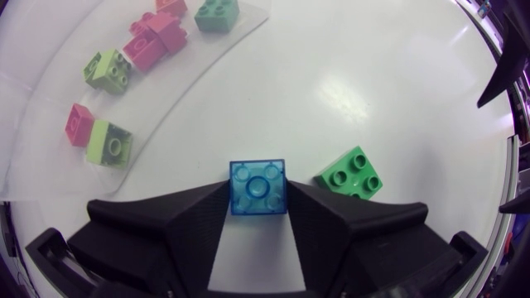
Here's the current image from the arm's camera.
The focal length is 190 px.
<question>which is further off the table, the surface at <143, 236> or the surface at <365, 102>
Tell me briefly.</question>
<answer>The surface at <143, 236> is higher.</answer>
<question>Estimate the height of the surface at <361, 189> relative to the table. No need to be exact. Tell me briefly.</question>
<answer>It's 2 centimeters up.</answer>
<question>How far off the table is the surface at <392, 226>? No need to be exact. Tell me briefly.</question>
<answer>It's 8 centimeters up.</answer>
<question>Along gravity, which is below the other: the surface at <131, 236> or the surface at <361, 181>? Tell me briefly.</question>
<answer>It's the surface at <361, 181>.</answer>
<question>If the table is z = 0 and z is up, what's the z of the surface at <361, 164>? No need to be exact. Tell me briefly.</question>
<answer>It's 2 centimeters up.</answer>
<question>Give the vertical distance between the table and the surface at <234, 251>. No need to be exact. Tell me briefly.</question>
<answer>Its height is 0 centimeters.</answer>
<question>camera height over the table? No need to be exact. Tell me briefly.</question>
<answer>It's 12 centimeters up.</answer>
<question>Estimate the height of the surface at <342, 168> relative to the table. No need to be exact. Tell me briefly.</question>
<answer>Its height is 2 centimeters.</answer>
